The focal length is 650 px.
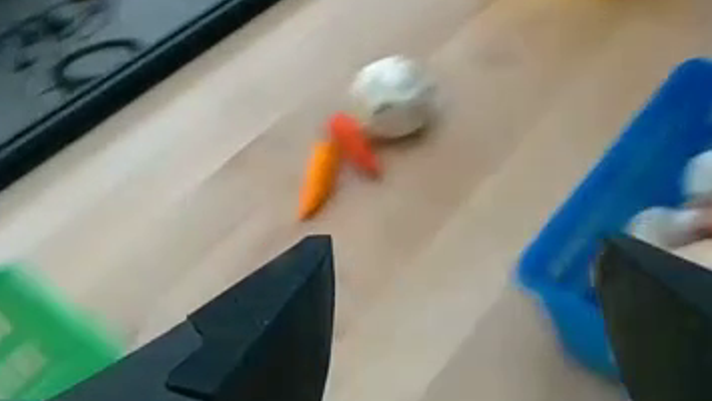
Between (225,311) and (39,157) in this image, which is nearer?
(225,311)

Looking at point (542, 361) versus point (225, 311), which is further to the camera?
point (542, 361)

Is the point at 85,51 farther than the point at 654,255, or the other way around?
the point at 85,51

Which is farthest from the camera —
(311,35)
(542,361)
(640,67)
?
(311,35)

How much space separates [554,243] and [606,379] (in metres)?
0.062

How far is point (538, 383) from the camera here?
10.26 inches

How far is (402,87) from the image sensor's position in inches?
13.89

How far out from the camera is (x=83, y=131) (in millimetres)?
445

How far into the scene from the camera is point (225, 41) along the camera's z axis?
1.622 feet

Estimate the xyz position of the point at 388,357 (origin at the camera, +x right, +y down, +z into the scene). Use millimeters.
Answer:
(14, 67, 284)

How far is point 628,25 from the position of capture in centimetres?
40.9

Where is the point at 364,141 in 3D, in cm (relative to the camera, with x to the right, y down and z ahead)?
(0.5, -3.4, 36.7)

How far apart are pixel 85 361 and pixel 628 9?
1.253 ft

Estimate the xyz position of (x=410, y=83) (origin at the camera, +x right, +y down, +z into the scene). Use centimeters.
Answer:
(3.0, -6.5, 35.5)

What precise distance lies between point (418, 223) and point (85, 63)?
232.1cm

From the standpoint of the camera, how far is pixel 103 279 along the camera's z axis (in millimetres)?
351

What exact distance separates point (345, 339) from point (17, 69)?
2512 millimetres

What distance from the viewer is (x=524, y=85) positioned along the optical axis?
0.389 metres

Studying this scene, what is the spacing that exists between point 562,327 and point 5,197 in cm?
34.4

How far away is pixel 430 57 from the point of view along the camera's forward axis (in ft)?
1.405

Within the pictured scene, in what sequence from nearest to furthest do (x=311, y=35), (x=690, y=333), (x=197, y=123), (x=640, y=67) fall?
(x=690, y=333) → (x=640, y=67) → (x=197, y=123) → (x=311, y=35)

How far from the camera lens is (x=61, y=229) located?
38.4 centimetres

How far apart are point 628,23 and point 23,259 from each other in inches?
15.53
